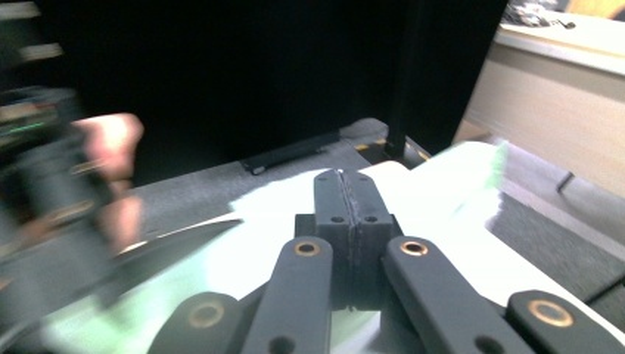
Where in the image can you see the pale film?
(450, 214)

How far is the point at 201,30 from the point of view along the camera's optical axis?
3.904ft

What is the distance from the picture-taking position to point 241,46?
1302mm

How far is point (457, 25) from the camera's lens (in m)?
1.296

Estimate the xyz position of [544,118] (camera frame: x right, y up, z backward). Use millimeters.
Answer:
(1051, 258, -1435)

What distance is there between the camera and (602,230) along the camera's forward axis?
4.780ft

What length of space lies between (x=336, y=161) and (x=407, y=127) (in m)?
0.441

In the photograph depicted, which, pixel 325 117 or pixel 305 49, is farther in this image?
pixel 325 117

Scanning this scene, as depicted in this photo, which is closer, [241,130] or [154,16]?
[154,16]

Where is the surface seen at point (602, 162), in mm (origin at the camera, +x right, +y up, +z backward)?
(1186, 53, -1298)

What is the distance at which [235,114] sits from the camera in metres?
1.482

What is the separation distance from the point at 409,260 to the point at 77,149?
14.8 centimetres

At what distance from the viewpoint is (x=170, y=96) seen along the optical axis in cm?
128.3

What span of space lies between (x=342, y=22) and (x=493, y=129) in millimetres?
955

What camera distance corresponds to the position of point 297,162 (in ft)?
6.142

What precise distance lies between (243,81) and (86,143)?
1.335m

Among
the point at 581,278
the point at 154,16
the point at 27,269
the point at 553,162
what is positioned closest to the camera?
the point at 27,269

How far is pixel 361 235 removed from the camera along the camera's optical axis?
0.269ft
